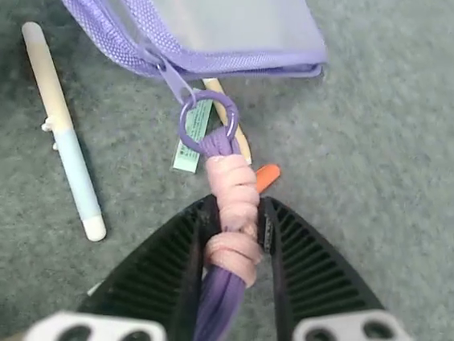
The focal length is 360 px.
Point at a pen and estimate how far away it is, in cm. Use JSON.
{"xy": [65, 133], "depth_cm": 22.4}
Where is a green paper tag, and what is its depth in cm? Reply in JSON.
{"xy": [187, 159], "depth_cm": 24.6}
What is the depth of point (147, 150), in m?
0.251
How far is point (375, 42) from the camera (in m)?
0.360
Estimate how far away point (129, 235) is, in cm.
23.7
